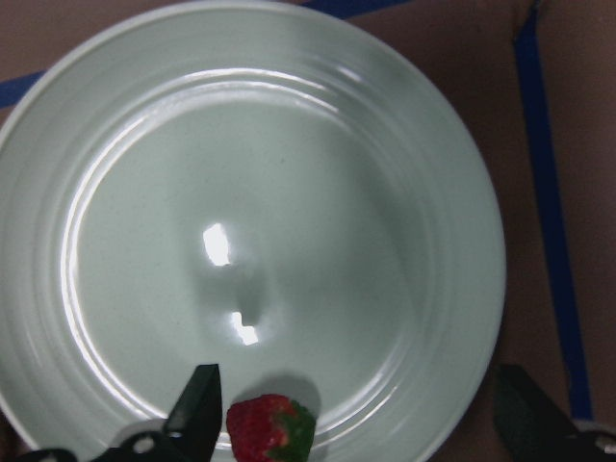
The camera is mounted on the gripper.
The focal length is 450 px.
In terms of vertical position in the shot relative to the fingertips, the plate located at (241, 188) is further up.
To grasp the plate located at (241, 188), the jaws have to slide left.
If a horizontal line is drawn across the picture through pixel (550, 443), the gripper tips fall above it.
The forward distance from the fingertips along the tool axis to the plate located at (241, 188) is 3 cm.
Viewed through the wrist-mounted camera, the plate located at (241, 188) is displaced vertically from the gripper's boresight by 7 cm up.
